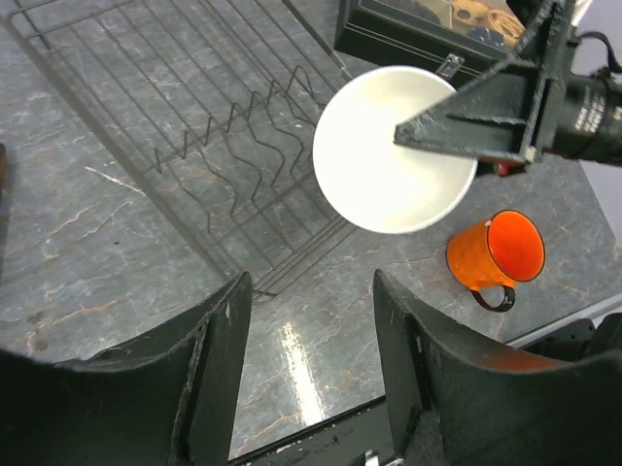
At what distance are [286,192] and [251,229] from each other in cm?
6.6

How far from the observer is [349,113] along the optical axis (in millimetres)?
292

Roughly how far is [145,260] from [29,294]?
106mm

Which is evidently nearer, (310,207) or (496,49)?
(310,207)

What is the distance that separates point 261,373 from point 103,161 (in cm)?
28.7

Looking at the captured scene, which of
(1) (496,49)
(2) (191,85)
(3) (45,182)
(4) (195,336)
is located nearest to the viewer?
(4) (195,336)

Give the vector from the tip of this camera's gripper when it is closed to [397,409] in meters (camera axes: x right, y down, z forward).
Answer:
(0.025, 0.031, -0.041)

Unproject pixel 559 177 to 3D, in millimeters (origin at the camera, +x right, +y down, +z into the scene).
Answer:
(409, -96, 635)

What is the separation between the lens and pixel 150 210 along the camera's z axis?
41.5 centimetres

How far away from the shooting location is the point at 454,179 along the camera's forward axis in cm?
27.3

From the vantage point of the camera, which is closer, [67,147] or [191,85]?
[67,147]

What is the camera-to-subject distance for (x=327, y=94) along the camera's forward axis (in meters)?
0.53

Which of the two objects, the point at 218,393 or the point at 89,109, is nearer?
the point at 218,393

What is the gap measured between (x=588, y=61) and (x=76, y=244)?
0.83 metres

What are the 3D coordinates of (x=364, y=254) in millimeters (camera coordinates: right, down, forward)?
(61, 26, 481)

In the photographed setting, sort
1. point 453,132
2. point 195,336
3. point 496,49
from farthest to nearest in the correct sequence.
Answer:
point 496,49, point 453,132, point 195,336

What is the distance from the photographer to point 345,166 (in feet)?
1.00

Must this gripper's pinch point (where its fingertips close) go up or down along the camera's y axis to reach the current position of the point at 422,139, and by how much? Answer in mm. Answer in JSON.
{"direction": "up", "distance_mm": 82}

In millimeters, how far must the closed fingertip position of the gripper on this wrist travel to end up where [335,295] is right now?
310

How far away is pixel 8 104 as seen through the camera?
0.40 metres

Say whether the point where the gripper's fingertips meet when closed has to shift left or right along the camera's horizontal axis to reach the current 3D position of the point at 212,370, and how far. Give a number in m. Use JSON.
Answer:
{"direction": "left", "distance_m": 0.024}

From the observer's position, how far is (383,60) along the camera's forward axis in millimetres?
566

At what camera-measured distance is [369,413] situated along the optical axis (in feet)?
1.40

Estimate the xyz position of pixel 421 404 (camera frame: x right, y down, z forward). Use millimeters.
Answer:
(23, 37, 82)

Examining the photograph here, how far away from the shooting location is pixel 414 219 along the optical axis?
0.28 m

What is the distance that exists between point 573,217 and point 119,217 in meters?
0.67

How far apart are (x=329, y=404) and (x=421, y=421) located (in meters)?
0.36
